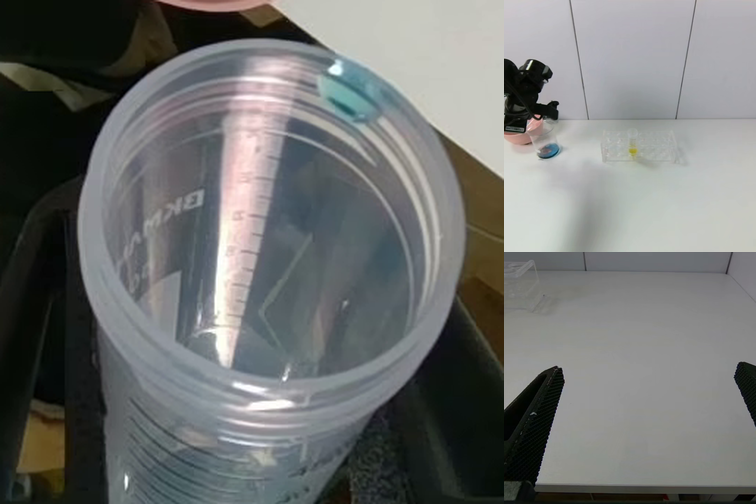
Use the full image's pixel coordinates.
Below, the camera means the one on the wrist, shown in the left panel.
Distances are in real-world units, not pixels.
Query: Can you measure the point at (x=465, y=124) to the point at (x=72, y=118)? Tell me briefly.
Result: Best guess: 723 mm.
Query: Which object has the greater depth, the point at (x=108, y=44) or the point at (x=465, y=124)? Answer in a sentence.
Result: The point at (x=108, y=44) sits farther back.
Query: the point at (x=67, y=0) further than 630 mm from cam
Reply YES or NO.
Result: YES
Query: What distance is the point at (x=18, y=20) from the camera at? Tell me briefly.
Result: Maybe 981 mm.
